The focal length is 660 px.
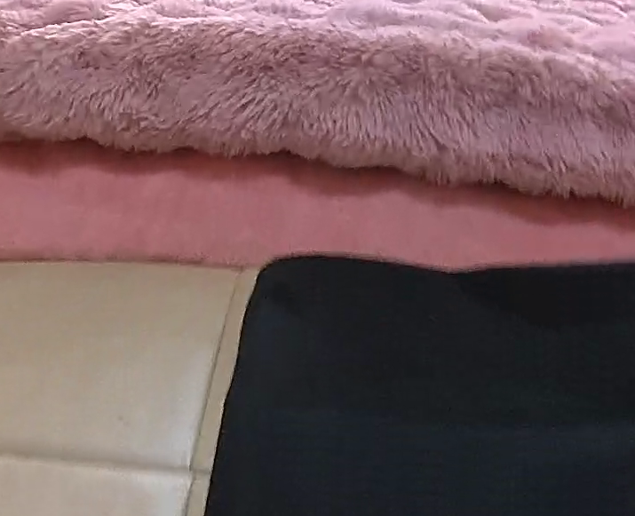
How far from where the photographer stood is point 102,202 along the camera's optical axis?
1.526ft

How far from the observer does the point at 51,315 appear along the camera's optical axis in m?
0.38

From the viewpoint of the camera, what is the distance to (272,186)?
459mm

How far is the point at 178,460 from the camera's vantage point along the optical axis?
27.9 cm

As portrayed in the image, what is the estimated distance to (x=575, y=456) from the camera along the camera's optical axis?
0.863 ft

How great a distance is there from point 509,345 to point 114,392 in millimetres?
205

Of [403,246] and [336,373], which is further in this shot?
[403,246]

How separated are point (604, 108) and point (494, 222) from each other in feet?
0.38

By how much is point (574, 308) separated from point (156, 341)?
235 millimetres

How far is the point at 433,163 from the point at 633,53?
0.663 feet

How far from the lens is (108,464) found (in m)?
0.28

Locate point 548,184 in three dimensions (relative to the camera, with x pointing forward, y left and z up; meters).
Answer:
(0.437, -0.159, 0.056)

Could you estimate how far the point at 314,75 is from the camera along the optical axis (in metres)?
0.43

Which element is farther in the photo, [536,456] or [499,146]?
[499,146]

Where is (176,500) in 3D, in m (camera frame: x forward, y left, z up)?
(0.259, 0.060, -0.101)

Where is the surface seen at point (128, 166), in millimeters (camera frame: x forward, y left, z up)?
(474, 139, 72)

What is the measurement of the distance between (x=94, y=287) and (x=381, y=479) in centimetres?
23.2

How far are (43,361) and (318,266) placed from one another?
166mm

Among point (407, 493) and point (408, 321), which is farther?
point (408, 321)

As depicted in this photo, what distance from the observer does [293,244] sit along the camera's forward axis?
16.99 inches

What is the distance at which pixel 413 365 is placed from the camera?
1.040 feet
